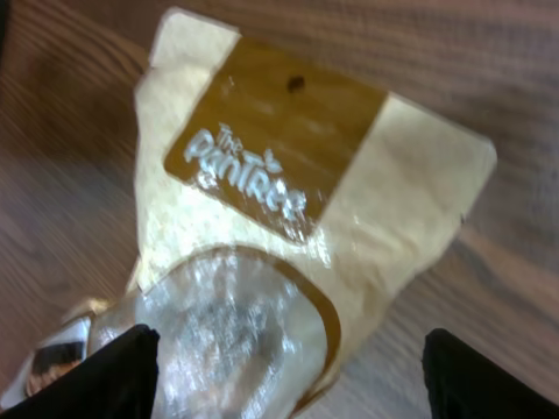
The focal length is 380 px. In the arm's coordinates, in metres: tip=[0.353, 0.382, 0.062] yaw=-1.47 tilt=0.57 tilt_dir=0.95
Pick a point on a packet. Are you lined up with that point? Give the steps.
Packet: pixel (309, 182)
Spot straight below the gripper: (358, 293)
Offset right in the image ≈ -0.017 m
Offset up in the image ≈ 0.041 m
Image right, in the arm's axes = (cos(yaw), sin(yaw)) = (cos(-1.47), sin(-1.47)) = (0.101, -0.995)
Image up, in the arm's axes = (-sin(yaw), cos(yaw)) = (0.995, 0.101)
Move = offset right * image right + offset up * image up = -0.017 * (0.101, -0.995) + 0.041 * (0.995, 0.101) = (0.039, 0.021) m
New position = tip + move = (0.353, 0.382) + (0.039, 0.021) = (0.392, 0.403) m
Distance to move = sqrt(0.039^2 + 0.021^2) = 0.044 m
Lined up (within 0.02 m)? 0.044 >= 0.02, so no
